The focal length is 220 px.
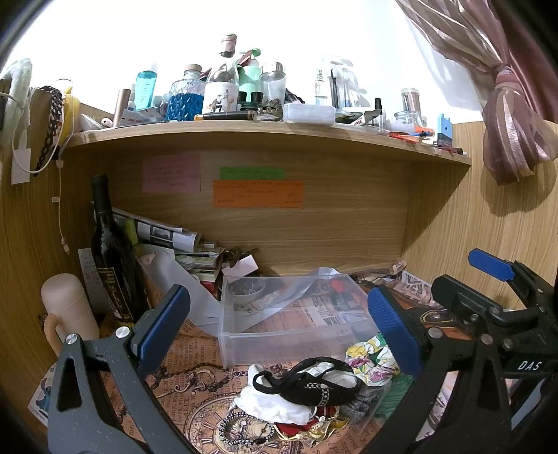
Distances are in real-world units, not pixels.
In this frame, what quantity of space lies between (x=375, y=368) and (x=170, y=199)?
0.504 meters

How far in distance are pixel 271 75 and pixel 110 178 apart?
1.400 ft

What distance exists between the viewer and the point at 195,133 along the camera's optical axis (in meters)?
0.240

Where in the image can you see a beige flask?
[68,311]

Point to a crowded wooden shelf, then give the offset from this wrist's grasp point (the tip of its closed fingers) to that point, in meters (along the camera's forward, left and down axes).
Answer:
(265,133), offset (0.122, 0.016, -0.151)

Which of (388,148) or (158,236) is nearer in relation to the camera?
(388,148)

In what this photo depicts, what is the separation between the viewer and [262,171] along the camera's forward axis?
46.9 centimetres

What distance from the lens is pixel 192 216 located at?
1.537 ft

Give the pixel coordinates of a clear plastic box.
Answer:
[296, 325]

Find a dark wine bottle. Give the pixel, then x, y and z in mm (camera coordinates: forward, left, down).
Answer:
(112, 251), at (239, 241, 38)

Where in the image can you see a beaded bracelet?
(244, 430)

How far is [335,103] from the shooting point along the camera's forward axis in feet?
1.341

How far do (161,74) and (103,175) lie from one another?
34.7 cm

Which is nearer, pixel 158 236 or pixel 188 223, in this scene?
pixel 158 236

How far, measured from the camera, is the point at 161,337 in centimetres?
7.1

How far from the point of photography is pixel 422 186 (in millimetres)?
474

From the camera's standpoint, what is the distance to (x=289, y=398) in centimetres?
16.7

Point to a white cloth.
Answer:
[276,405]

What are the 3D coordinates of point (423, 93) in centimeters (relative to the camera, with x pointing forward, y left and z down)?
(40.6, -40.2, -36.5)

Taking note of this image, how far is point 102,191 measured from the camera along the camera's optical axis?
0.739 ft

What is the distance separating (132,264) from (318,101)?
47.9cm

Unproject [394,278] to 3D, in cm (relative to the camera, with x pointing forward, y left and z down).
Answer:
(56.9, -35.1, 16.1)
